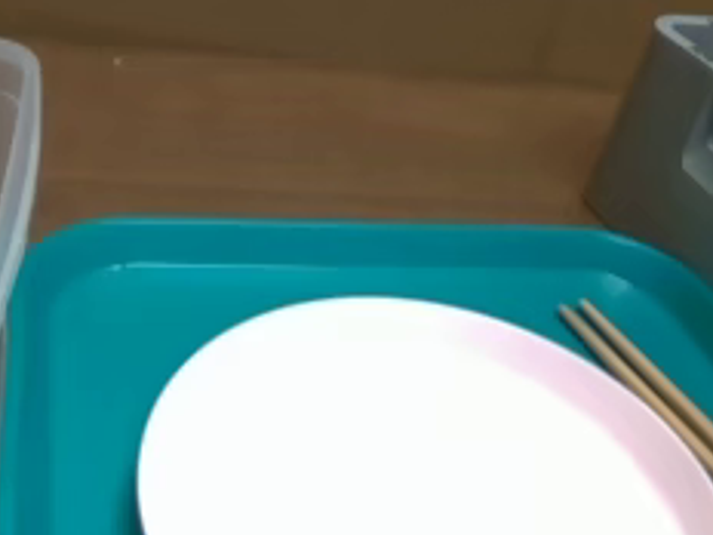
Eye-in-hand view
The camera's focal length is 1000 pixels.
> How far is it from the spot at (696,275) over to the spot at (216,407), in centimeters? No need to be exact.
Roughly 24 cm in a straight line.
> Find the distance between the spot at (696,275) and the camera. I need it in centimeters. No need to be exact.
45 cm from the camera.
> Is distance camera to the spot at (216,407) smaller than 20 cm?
no
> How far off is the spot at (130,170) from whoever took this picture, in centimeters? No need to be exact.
Somewhere near 48 cm.
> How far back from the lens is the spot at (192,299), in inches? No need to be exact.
That's 16 in.
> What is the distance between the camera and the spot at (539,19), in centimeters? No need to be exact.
I'd estimate 64 cm.
